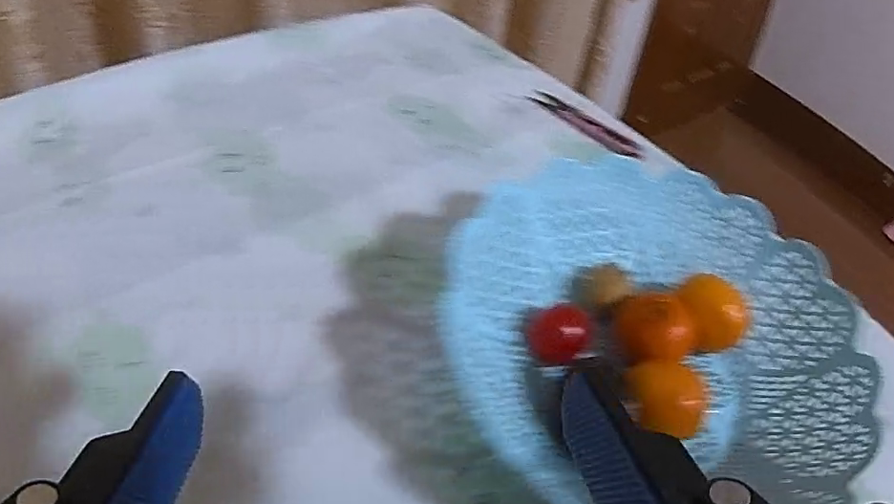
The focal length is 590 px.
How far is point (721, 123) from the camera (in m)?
2.045
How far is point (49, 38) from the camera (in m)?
0.586
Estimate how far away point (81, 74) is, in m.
0.643
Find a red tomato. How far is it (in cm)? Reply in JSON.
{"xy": [561, 331], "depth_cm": 24.9}
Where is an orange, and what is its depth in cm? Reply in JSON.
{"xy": [720, 314], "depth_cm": 25.0}
